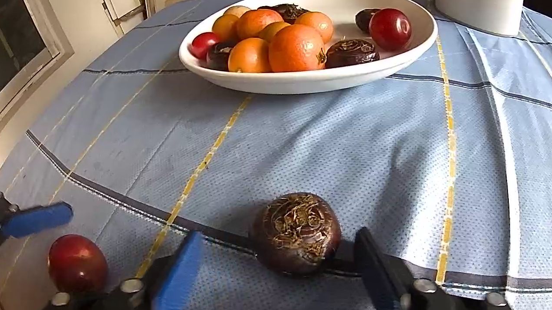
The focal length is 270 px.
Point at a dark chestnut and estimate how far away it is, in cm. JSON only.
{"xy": [296, 231], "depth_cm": 11.0}
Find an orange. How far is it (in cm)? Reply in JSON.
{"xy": [296, 48], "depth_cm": 17.0}
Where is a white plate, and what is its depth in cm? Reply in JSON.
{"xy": [342, 1], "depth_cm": 30.3}
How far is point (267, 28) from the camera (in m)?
0.210
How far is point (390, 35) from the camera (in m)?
0.199
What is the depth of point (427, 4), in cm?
31.2
